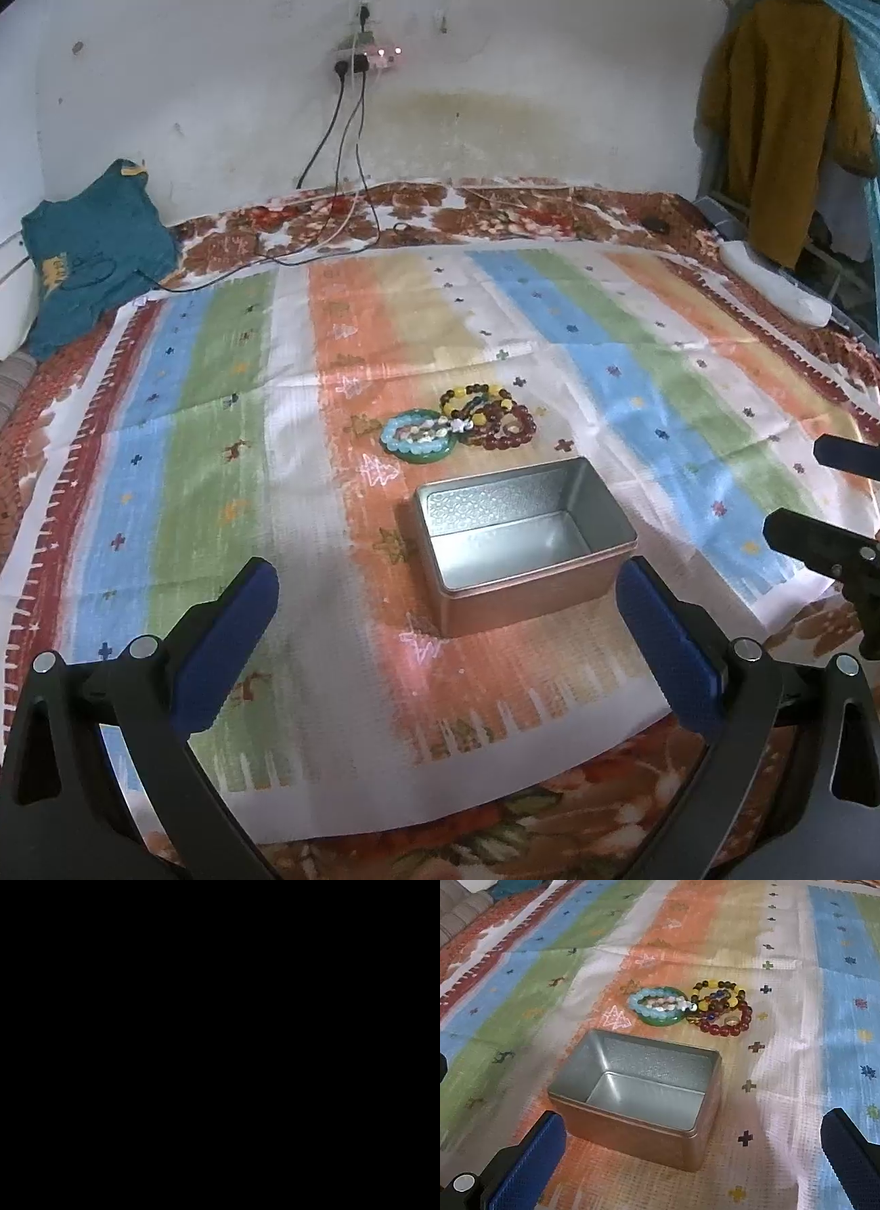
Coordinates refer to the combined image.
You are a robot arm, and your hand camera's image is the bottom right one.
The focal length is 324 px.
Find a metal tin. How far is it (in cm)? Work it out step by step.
Pixel: (641, 1098)
Opposite edges: (619, 1151), (648, 1038)
Span in the image = sqrt((648 - 619)^2 + (1151 - 1038)^2) = 117 px
Physical span: about 11.2 cm
Distance from the camera = focal length * physical span / span in the image = 324 * 11.2 / 117 = 31.0 cm
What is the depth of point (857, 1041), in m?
0.37
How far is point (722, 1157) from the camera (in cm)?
28.0
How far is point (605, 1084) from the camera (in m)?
0.35
